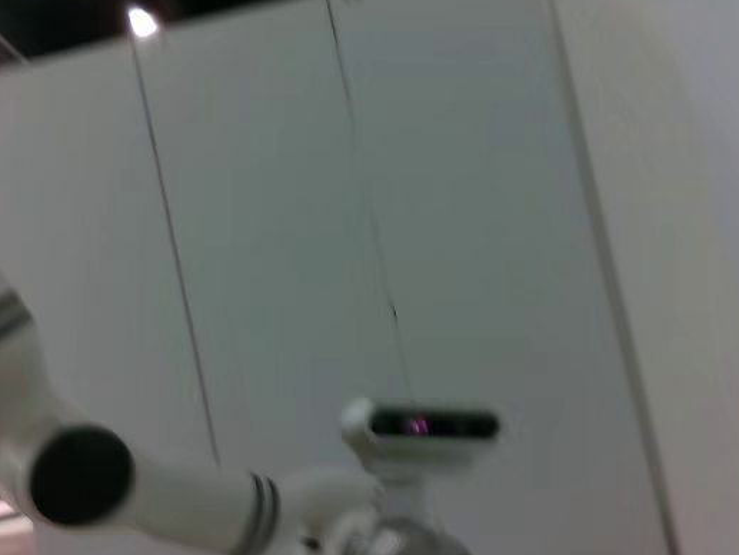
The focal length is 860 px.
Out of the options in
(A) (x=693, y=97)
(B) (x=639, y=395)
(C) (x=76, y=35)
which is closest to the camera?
(A) (x=693, y=97)

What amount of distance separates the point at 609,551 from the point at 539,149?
0.718 metres

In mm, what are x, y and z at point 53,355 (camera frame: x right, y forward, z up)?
(-601, 1642, -148)

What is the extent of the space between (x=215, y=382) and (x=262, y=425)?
0.120 metres

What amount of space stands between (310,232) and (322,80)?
0.288 metres

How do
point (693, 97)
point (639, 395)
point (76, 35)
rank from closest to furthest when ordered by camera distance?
1. point (693, 97)
2. point (639, 395)
3. point (76, 35)

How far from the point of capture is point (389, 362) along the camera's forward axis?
1.579 m

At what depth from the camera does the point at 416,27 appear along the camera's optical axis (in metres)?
1.623

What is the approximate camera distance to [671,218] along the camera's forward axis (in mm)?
1196

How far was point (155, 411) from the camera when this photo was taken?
1615 millimetres

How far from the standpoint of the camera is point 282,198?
63.91 inches

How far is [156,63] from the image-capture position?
1671 millimetres

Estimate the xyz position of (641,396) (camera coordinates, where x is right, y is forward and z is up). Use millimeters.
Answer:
(467, 1506, -206)

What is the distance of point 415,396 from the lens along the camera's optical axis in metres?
1.570

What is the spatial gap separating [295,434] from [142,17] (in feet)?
13.523

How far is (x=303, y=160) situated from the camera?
1.625 m

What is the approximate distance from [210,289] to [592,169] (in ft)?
2.390

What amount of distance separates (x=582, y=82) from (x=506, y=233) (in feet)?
0.949

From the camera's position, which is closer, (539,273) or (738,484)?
(738,484)

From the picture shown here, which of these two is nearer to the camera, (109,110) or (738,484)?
(738,484)

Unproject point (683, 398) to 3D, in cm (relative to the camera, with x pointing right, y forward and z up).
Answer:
(46.6, 130.0, -17.9)

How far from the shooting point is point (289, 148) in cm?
163.0

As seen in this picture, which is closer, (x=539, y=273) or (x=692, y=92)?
(x=692, y=92)
